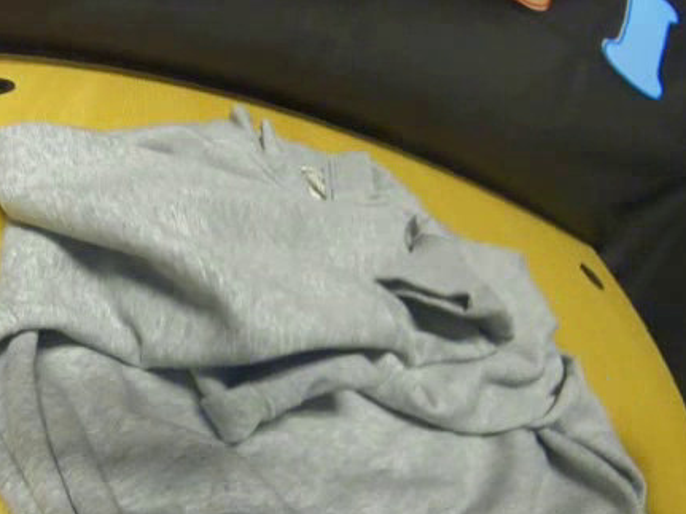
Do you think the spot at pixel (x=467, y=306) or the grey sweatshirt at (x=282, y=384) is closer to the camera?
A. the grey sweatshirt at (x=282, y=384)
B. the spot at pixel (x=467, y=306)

A.

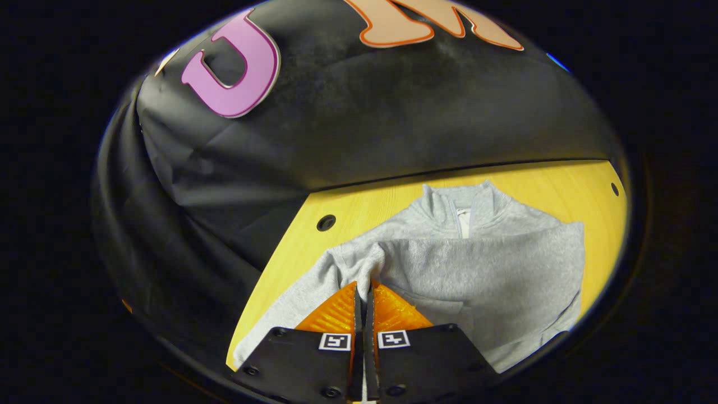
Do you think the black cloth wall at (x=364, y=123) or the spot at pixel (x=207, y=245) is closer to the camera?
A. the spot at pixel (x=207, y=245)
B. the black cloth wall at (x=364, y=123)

B.

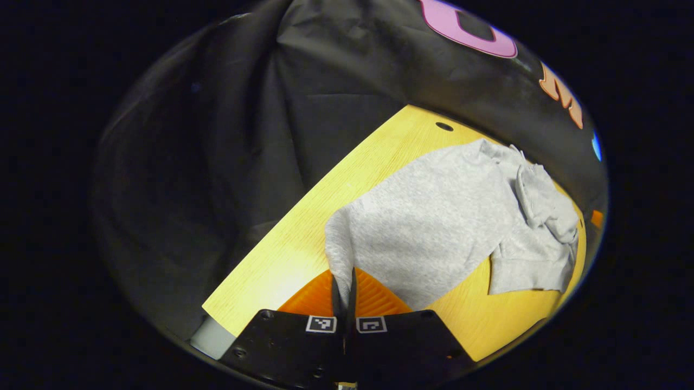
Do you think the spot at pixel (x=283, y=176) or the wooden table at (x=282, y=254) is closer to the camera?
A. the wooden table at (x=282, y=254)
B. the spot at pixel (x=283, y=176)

A.

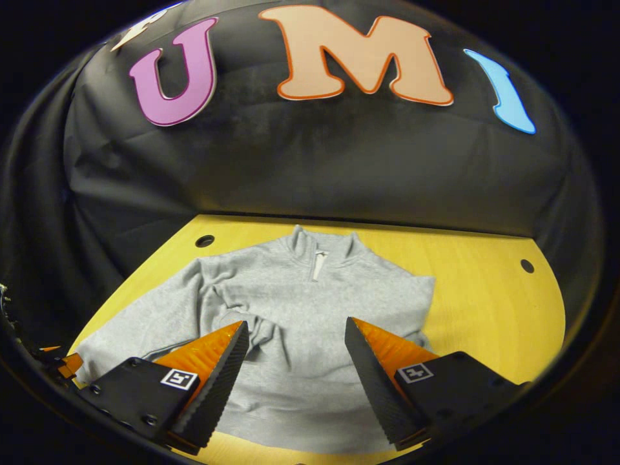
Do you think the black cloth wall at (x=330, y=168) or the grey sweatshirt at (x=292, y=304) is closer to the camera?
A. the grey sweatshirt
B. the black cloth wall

A.

